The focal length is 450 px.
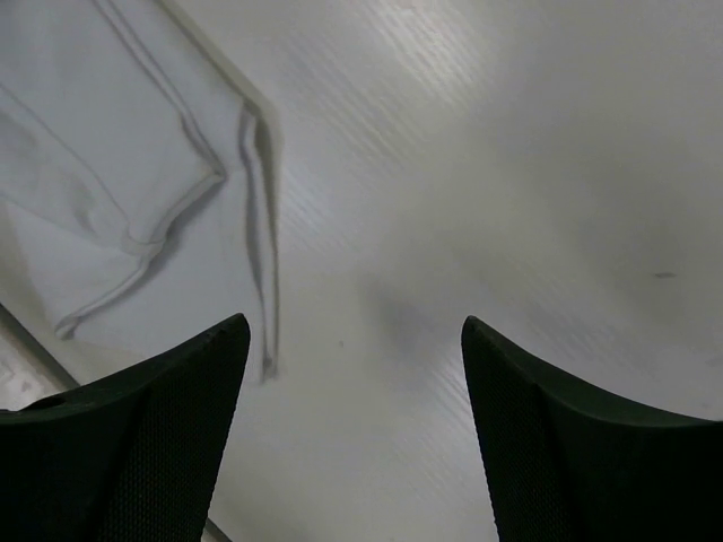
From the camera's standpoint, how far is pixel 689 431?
0.139 ft

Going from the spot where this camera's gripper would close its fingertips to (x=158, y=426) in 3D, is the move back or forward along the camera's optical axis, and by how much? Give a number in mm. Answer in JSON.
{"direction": "back", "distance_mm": 62}

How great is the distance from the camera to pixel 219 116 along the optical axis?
0.747 ft

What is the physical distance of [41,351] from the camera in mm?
329

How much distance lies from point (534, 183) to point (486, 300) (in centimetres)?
6.1

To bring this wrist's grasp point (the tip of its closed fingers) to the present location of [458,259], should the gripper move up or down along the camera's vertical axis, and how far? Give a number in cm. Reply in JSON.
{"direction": "up", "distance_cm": 2.3}

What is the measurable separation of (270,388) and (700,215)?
0.24m

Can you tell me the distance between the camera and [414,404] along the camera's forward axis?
249 mm

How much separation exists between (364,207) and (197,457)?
0.473ft

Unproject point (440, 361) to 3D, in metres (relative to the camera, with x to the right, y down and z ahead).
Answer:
(0.036, 0.050, 0.237)

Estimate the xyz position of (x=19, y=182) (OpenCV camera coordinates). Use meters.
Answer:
(-0.228, -0.056, 0.284)

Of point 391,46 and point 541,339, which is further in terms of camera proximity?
point 541,339

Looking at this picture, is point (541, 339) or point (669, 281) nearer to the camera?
point (669, 281)

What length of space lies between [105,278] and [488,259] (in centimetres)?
24.2

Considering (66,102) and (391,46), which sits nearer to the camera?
(391,46)

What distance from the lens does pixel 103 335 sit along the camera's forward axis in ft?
1.00

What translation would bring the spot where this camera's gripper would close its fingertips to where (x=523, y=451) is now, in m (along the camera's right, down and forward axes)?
(0.036, 0.018, -0.061)

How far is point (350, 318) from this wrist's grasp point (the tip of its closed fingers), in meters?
0.10

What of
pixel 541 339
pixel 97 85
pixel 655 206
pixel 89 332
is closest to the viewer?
pixel 655 206

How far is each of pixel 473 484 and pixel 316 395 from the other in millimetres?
105

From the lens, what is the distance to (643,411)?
7.2 centimetres

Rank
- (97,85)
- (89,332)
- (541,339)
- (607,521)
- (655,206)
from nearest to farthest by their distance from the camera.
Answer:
(607,521)
(655,206)
(541,339)
(97,85)
(89,332)

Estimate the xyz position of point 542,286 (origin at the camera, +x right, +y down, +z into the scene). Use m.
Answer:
(0.081, 0.009, 0.209)

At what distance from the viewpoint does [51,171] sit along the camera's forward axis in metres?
0.27

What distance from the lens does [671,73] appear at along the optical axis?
0.558 feet

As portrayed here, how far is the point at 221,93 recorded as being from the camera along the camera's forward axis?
0.22m

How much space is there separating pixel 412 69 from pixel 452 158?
1.69 inches
